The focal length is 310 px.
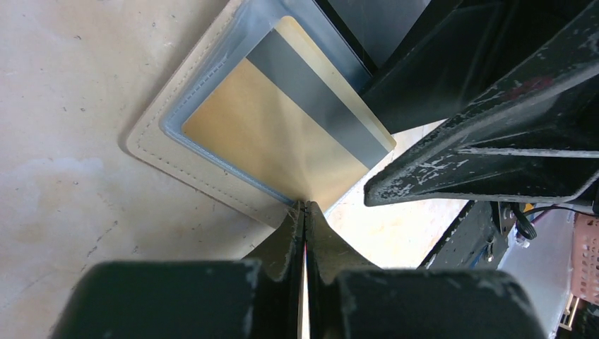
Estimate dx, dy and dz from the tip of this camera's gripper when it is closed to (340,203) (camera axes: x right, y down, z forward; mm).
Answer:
(20, 0, 27)

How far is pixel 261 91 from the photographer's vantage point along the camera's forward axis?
0.397 feet

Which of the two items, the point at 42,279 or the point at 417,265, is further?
the point at 417,265

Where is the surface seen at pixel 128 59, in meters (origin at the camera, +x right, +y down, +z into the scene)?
(-0.058, -0.036, 0.100)

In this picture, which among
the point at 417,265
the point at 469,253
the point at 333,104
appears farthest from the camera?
the point at 469,253

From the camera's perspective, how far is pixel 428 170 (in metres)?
0.105

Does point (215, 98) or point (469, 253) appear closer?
point (215, 98)

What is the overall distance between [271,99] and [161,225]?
6.4 centimetres

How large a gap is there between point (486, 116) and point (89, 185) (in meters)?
0.125

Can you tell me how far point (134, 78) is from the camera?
0.334ft

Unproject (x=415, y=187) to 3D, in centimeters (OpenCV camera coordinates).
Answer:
(4.0, 0.7, 11.1)

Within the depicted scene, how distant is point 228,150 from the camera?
122 mm

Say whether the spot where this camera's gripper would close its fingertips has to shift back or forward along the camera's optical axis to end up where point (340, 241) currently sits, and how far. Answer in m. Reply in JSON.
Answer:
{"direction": "back", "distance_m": 0.053}

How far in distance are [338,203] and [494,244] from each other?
10.12 inches

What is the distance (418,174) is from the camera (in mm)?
106

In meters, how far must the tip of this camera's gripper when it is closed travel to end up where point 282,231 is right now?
0.046

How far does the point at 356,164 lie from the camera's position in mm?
156

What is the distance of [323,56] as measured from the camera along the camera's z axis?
0.123m

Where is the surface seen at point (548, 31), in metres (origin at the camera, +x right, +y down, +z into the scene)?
(0.089, -0.051, 0.110)

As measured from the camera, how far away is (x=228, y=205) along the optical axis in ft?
0.418

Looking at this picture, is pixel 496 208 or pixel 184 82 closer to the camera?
pixel 184 82

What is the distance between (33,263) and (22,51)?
2.42 inches

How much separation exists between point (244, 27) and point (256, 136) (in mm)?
42

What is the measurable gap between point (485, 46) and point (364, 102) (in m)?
0.053

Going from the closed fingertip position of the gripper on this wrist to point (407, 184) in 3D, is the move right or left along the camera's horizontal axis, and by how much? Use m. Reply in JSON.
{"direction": "right", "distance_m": 0.037}

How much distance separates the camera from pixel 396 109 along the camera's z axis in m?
0.138

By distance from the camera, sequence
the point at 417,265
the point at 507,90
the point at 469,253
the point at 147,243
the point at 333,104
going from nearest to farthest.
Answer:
the point at 507,90 → the point at 147,243 → the point at 333,104 → the point at 417,265 → the point at 469,253
